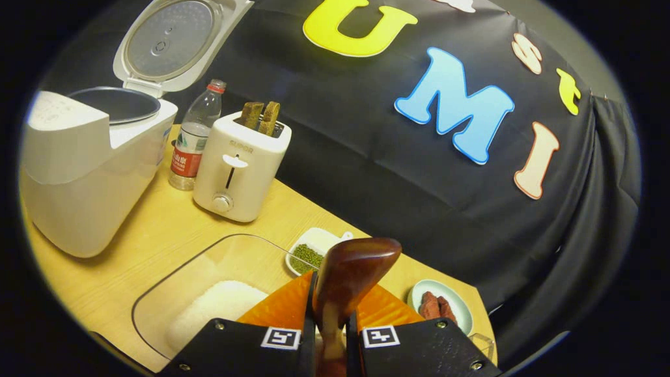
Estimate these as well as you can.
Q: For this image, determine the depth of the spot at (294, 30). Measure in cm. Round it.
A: 45
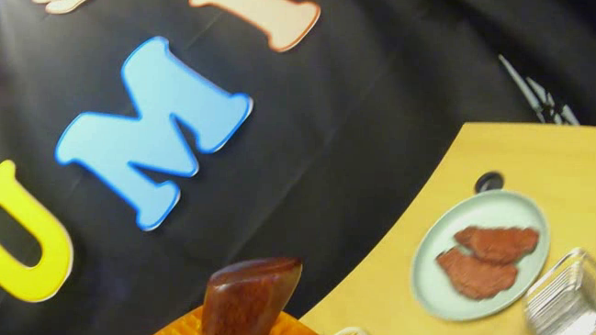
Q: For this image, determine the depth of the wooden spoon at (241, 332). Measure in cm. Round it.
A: 7
